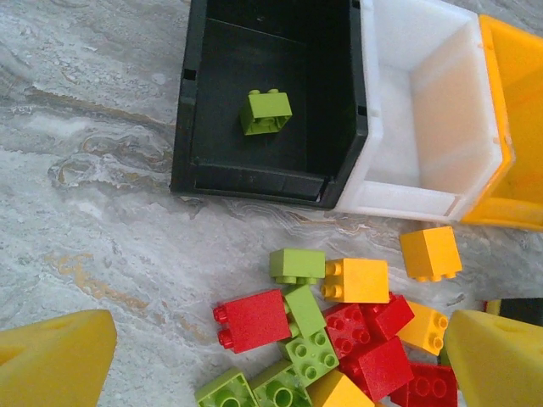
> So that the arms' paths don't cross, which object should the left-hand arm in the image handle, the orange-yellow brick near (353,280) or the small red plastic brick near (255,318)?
the small red plastic brick
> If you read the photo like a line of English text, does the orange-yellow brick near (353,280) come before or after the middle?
after
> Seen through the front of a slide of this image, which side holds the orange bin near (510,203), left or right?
right
